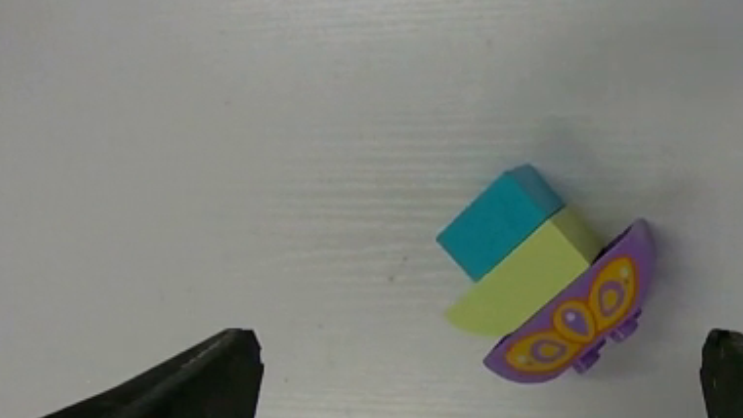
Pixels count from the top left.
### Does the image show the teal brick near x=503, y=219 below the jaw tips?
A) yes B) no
B) no

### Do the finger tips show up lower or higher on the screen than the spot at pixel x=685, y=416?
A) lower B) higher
B) higher

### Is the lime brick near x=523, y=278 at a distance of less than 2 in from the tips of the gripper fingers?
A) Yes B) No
B) No

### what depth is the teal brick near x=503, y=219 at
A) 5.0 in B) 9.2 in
B) 9.2 in

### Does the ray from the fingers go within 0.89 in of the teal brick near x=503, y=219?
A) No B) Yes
A) No

